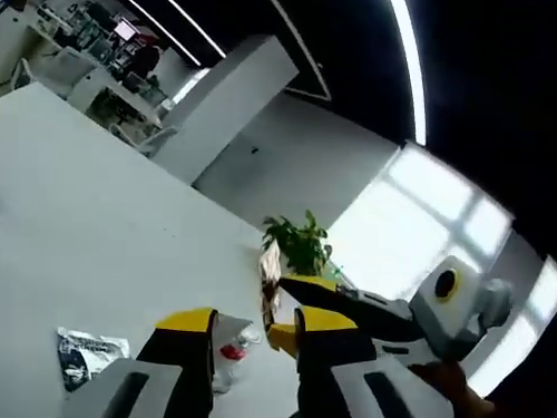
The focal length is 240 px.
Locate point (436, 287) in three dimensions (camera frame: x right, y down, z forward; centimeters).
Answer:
(13.3, 6.5, 15.7)

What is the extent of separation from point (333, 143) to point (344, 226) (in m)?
1.193

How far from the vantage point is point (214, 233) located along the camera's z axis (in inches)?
39.84

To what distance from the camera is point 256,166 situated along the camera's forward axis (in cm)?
352.2

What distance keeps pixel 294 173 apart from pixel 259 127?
1259mm

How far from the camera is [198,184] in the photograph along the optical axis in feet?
12.889

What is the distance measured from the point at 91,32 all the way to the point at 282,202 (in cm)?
497.6

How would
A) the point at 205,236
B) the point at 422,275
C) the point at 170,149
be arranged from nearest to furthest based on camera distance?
the point at 205,236 < the point at 422,275 < the point at 170,149

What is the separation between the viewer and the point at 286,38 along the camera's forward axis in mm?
2767

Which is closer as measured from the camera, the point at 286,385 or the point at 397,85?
the point at 286,385

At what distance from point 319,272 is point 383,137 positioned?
2.408m

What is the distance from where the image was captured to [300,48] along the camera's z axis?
282.5 centimetres

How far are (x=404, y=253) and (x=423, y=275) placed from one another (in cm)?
32.8

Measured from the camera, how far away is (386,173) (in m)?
2.647

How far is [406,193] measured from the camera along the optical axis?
8.006ft

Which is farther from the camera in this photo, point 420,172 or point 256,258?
point 420,172

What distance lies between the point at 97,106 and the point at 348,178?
4068mm

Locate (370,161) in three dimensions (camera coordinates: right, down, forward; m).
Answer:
(1.165, -0.590, 2.776)

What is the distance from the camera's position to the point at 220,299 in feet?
2.000

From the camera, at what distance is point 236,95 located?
2.817 m

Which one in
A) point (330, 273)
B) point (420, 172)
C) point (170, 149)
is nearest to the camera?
point (330, 273)

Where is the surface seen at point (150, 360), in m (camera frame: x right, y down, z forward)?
(-0.041, 0.052, 0.059)

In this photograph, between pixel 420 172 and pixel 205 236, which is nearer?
pixel 205 236
